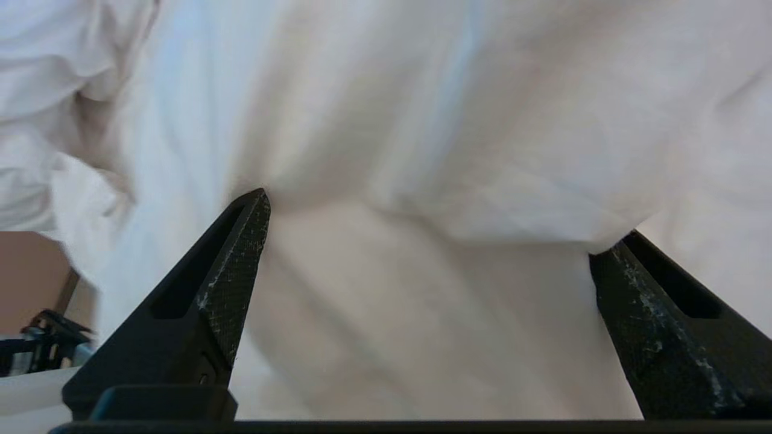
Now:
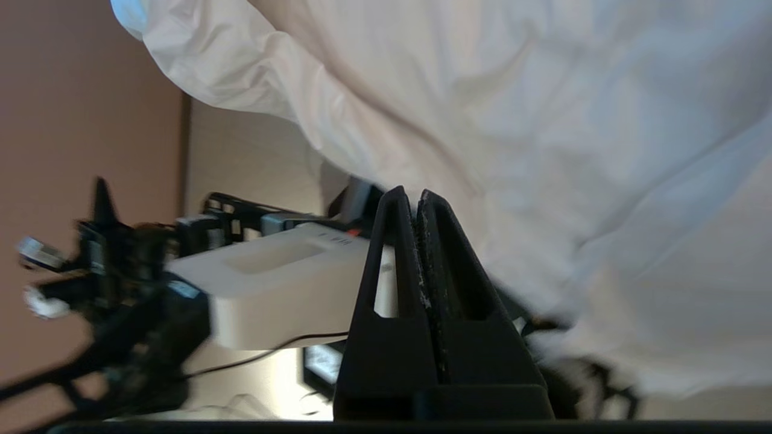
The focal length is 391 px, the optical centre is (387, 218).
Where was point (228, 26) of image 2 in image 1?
[19, 161]
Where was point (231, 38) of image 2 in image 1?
[19, 172]
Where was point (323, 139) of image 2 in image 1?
[100, 273]
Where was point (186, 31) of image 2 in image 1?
out of view
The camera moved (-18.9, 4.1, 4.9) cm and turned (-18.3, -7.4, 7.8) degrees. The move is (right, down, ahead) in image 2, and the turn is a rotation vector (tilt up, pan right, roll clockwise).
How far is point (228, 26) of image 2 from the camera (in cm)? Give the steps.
Same point in image 1: (19, 161)
Lens distortion: small
Corrected for the turn = (19, 161) rotated by (18.3, 7.4, -7.8) degrees = (69, 85)
Disparity in x = 69 - 228 = -159 px
Pixels from centre = 69 - 387 = -318 px
Depth = (focal length * move right - pixels from centre * move ahead) / disparity = (391 * (-18.9) - (-318) * 4.9) / (-159) = (-7389.9 - (-1558.2)) / (-159) = -5831.7 / (-159) = 36.7 cm
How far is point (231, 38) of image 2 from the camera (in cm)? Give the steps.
Same point in image 1: (19, 172)
Lens distortion: small
Corrected for the turn = (19, 172) rotated by (18.3, 7.4, -7.8) degrees = (73, 96)
Disparity in x = 73 - 231 = -158 px
Pixels from centre = 73 - 387 = -314 px
Depth = (focal length * move right - pixels from centre * move ahead) / disparity = (391 * (-18.9) - (-314) * 4.9) / (-158) = (-7389.9 - (-1538.6)) / (-158) = -5851.3 / (-158) = 37.0 cm
